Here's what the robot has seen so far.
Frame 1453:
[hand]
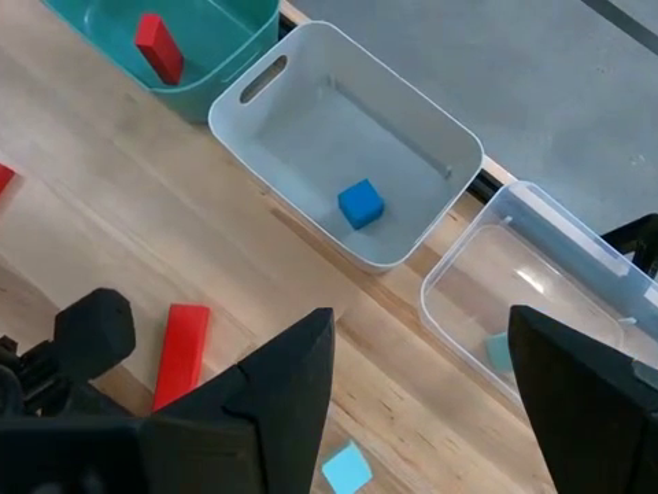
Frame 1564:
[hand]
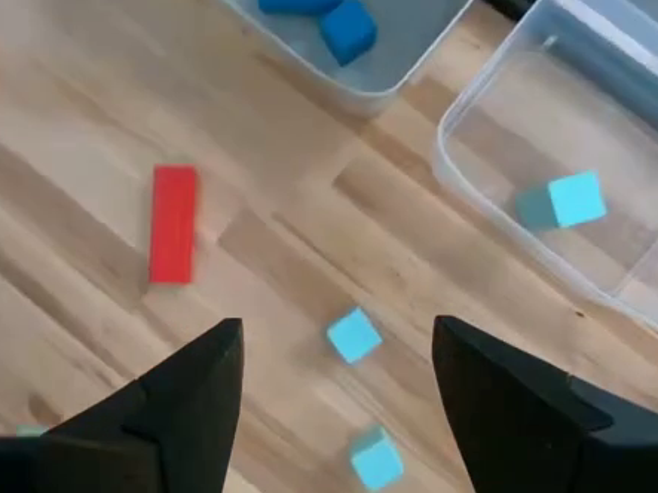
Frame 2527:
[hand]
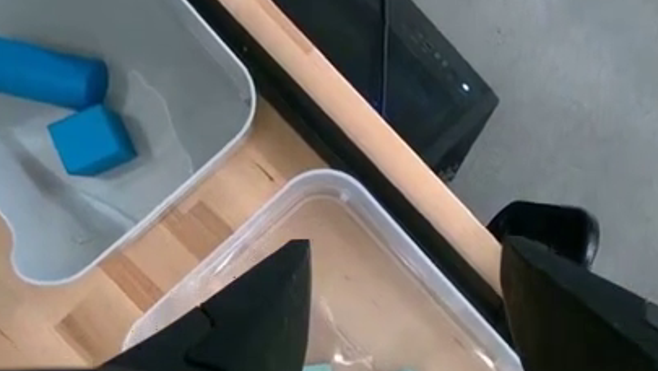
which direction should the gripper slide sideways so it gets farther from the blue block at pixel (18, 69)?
Right
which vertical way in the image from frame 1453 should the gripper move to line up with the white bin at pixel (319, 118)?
Up
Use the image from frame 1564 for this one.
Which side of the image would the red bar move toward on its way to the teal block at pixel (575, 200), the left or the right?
Right
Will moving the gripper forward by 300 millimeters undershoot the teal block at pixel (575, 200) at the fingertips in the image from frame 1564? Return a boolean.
False
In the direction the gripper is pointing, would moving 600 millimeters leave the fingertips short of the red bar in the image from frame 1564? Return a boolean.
False
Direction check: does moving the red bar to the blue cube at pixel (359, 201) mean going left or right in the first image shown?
Right
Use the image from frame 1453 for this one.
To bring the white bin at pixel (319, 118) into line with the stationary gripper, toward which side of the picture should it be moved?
Right
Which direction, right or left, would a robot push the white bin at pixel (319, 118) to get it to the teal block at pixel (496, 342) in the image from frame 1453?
Right
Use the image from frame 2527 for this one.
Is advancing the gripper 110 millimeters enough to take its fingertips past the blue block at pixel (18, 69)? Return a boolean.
False
